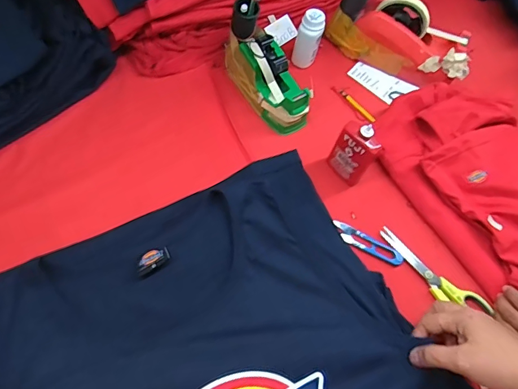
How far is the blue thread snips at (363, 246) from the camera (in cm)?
60.6
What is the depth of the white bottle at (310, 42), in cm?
72.4
